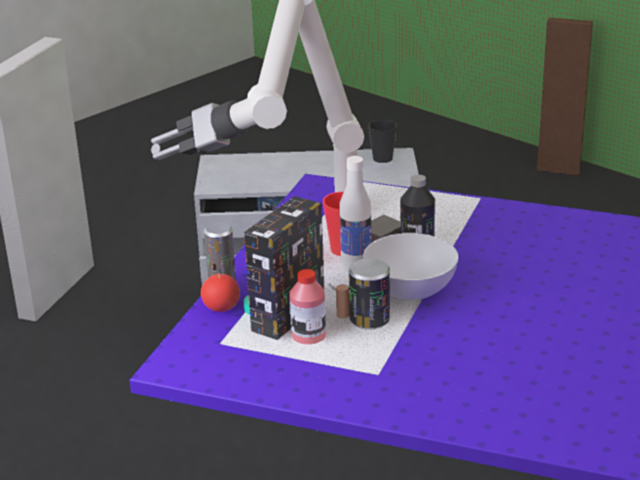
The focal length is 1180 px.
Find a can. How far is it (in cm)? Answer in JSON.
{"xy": [369, 293], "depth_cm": 208.1}
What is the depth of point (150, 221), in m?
4.41
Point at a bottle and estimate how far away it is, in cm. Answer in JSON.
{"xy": [307, 309], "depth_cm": 205.1}
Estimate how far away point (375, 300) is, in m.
2.09
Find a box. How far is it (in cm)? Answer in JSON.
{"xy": [282, 262], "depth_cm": 204.8}
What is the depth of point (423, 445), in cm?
185.5
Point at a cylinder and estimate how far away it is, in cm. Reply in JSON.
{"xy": [342, 301], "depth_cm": 213.9}
